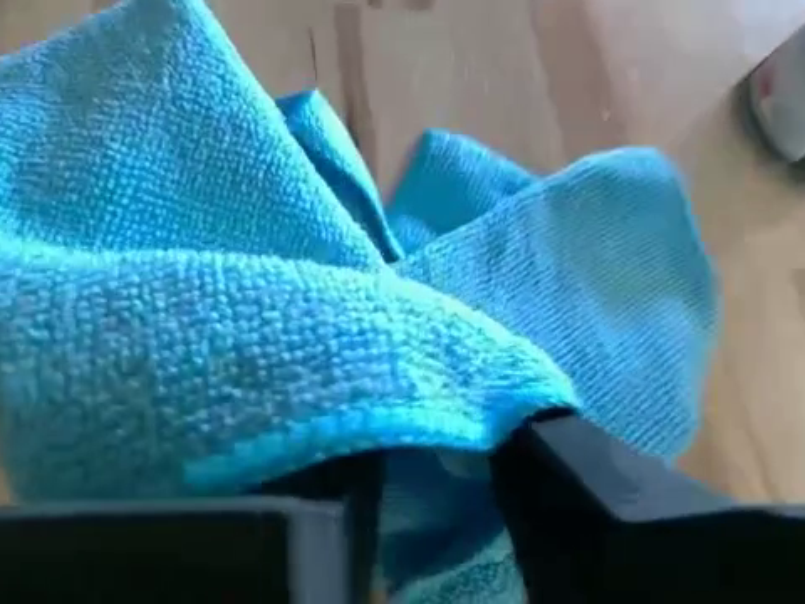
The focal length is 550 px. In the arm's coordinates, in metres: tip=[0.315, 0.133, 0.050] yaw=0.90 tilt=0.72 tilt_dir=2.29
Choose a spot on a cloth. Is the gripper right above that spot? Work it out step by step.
Cloth: pixel (421, 418)
Going straight down, the gripper lands at: (449, 397)
Error right in the image ≈ -0.012 m
Error up in the image ≈ -0.009 m
Image right, in the arm's axes = (cos(yaw), sin(yaw)) = (cos(0.90), sin(0.90)) = (0.622, 0.783)
Image up, in the arm's axes = (-sin(yaw), cos(yaw)) = (-0.783, 0.622)
Move = error right × image right + error up × image up = -0.012 × (0.622, 0.783) + (-0.009) × (-0.783, 0.622) = (0.000, -0.015) m
Target = tip + move = (0.315, 0.133) + (0.000, -0.015) = (0.315, 0.118) m
Distance to move = √(0.000² + (-0.015)²) = 0.015 m
Lined up (within 0.02 m)? 0.015 < 0.02, so yes
